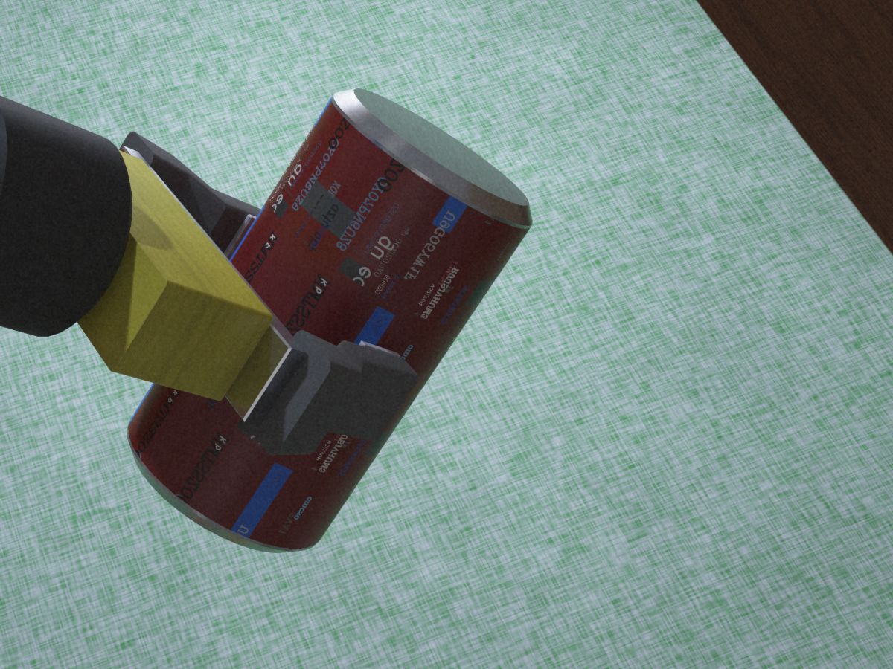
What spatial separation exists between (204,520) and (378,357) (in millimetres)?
71

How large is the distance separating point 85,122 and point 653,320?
36.4cm

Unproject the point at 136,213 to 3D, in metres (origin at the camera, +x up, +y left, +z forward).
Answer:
(0.030, 0.077, 0.400)

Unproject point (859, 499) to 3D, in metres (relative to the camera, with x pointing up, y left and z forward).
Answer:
(-0.084, -0.209, 0.815)

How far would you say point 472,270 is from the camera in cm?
43.3

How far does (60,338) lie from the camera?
87.4cm

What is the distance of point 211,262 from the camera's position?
40.1 centimetres

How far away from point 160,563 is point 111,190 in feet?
1.45

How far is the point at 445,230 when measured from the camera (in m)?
0.42

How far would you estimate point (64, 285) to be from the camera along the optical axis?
0.37 metres

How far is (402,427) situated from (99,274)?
471 mm

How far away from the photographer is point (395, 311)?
42.8 centimetres

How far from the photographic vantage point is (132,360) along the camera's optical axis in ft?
1.23

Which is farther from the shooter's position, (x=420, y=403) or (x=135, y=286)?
(x=420, y=403)

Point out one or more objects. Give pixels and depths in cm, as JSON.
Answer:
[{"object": "can", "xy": [336, 272], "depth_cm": 42.5}]

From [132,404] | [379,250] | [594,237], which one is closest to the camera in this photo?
[379,250]

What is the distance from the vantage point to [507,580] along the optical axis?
30.96 inches

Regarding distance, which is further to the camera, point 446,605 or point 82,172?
point 446,605
